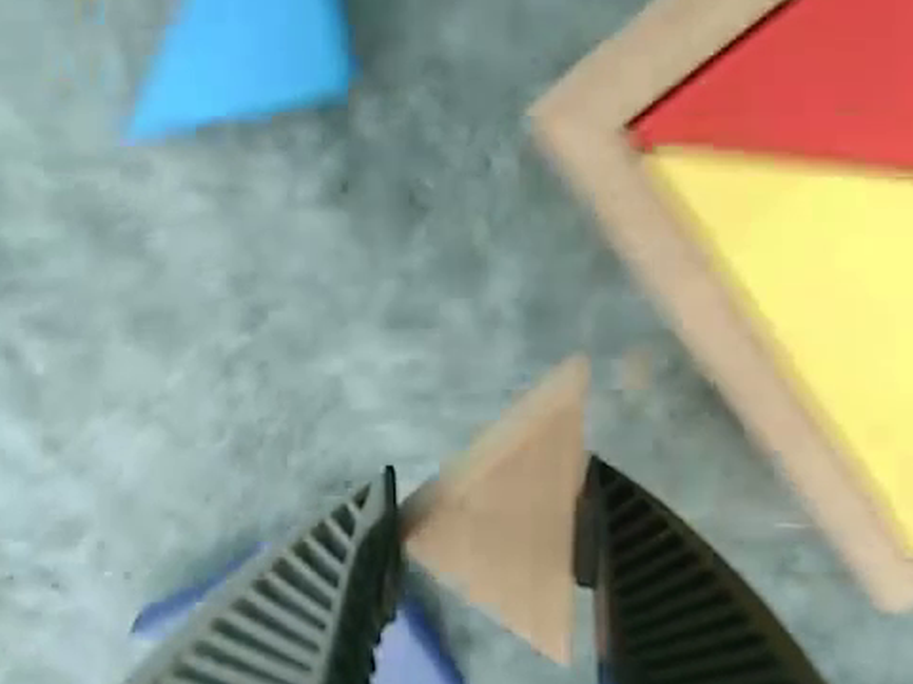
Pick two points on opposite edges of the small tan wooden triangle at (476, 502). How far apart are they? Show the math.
Real size ≈ 2.4 cm
Edges: (409, 497), (575, 510)
Size in the image = √((575 − 409)² + (510 − 497)²) = 167 px
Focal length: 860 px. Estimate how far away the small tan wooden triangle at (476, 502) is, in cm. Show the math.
Distance = focal length × real size ÷ size in the image = 860 × 2.4 ÷ 167 = 12.4 cm
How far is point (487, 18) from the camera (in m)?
0.126
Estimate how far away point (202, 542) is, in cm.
16.8
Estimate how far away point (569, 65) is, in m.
0.129
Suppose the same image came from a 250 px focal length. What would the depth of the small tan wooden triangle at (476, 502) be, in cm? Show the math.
Distance = focal length × real size ÷ size in the image = 250 × 2.4 ÷ 167 = 3.6 cm
